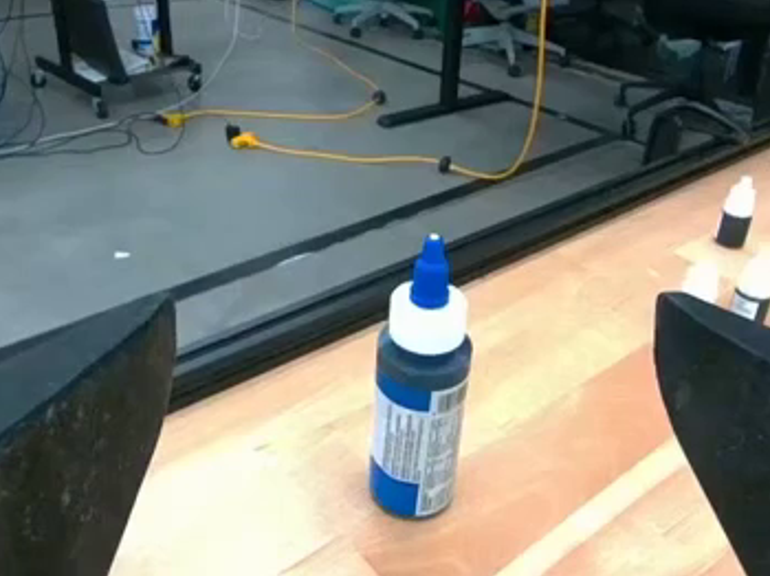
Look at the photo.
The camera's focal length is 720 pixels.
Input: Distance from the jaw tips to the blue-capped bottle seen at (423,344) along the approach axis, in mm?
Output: Counting only the direction the gripper points, the blue-capped bottle seen at (423,344) is ahead of the jaw tips by 117 millimetres.
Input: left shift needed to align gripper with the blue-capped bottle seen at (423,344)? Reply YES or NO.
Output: NO.
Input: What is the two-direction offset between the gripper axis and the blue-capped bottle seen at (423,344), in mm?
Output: To center the blue-capped bottle seen at (423,344) on the tool axis, the gripper moves 13 millimetres to the right and 72 millimetres down.
